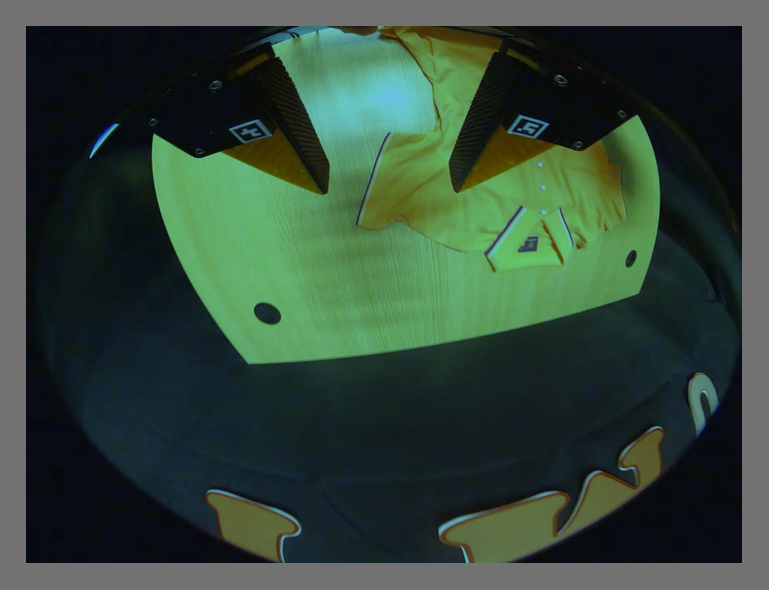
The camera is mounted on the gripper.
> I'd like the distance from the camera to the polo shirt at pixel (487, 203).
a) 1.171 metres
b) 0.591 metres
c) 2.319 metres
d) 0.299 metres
d
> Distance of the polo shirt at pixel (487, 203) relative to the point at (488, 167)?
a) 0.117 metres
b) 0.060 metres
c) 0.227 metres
c
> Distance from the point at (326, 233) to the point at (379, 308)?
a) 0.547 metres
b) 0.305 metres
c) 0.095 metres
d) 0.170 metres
d
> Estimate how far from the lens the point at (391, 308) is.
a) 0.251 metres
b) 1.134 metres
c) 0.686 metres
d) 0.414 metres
d
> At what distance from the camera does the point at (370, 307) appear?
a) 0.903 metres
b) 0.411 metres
b
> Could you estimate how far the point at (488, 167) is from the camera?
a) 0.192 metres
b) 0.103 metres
b
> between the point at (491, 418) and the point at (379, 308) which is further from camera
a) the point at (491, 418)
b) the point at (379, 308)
b
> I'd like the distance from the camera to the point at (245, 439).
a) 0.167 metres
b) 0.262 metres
b
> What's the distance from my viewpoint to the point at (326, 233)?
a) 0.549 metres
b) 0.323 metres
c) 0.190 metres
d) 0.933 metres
b
